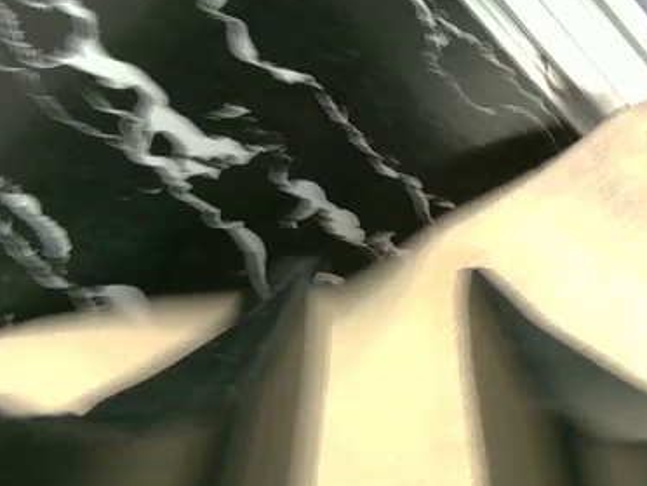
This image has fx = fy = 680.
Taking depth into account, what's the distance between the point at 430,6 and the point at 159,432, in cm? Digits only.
19

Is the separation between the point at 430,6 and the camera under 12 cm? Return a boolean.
False

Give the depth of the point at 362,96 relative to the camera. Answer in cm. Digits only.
22

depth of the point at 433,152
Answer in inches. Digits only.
9

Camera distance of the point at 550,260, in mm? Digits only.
235

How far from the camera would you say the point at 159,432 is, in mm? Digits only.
64

